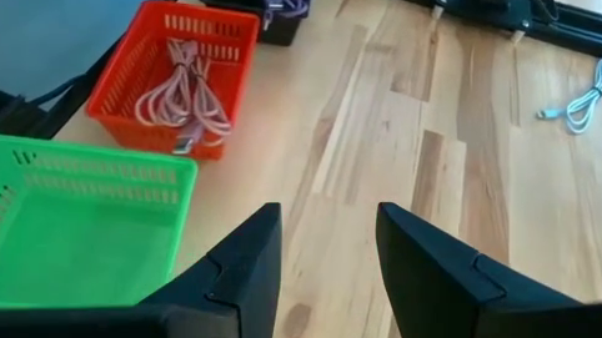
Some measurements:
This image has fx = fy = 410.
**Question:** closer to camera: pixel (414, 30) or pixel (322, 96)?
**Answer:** pixel (322, 96)

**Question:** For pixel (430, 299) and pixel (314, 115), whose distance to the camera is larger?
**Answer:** pixel (314, 115)

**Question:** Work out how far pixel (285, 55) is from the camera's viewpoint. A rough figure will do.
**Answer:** 451mm

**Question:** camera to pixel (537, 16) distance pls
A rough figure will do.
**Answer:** 529mm

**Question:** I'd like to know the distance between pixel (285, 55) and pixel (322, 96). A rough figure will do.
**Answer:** 72mm

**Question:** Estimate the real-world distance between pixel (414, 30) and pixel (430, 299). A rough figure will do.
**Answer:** 490mm

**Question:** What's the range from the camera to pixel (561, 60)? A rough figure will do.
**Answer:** 511mm

